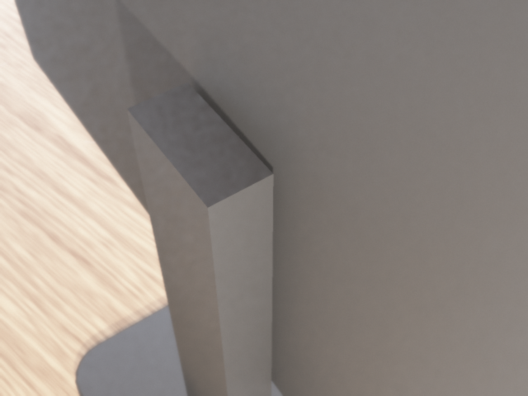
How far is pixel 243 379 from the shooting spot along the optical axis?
12.61 inches

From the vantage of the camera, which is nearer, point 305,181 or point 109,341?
point 305,181

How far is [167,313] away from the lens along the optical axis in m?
0.501

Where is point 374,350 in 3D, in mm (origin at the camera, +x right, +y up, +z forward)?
(36, -49, 223)

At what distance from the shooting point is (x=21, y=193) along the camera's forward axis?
0.588m

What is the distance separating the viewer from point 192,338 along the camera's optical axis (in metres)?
0.332

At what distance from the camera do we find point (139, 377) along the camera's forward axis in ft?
1.538

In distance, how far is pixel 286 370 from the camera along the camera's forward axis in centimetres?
31.8

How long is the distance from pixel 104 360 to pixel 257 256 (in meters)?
0.264

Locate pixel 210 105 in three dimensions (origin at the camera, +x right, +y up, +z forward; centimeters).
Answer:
(-1.9, 3.3, 24.9)

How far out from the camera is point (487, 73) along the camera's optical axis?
125 mm

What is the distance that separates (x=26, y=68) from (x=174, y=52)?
0.489 m

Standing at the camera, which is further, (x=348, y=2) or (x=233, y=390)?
(x=233, y=390)

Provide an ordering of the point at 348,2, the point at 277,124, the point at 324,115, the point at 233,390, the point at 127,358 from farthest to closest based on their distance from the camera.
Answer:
the point at 127,358
the point at 233,390
the point at 277,124
the point at 324,115
the point at 348,2

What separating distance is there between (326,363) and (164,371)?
0.230 m

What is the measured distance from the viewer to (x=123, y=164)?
1.358 ft

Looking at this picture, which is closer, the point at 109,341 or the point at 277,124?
the point at 277,124

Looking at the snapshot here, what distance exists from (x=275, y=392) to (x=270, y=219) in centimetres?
25.2

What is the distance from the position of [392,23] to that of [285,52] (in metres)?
0.048

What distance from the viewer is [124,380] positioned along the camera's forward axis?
467mm

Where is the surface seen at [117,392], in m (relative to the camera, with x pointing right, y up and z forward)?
(-0.098, -0.130, 0.462)

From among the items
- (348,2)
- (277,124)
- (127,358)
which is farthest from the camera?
(127,358)

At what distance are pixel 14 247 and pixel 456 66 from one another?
486mm
